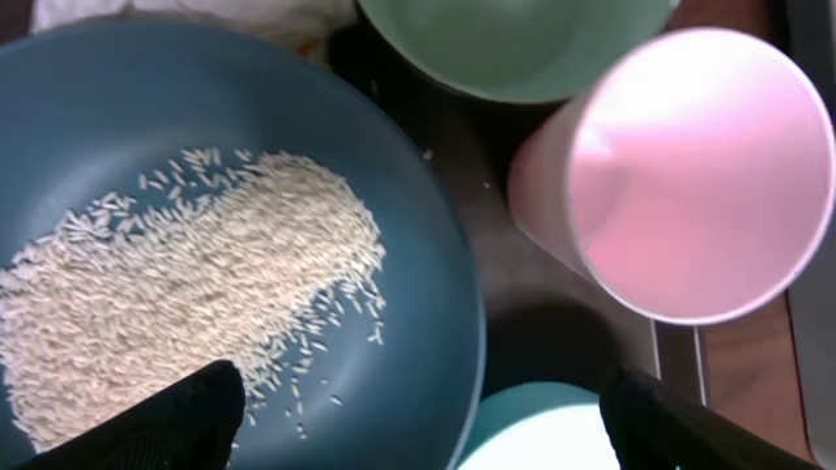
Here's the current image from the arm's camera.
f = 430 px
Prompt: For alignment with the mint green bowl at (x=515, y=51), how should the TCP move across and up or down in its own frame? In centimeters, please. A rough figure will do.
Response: Right: 4 cm / up: 6 cm.

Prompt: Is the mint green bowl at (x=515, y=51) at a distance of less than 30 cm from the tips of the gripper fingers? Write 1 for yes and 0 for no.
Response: 1

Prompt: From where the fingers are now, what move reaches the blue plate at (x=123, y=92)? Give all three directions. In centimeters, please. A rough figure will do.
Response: Left: 10 cm / up: 5 cm / forward: 8 cm.

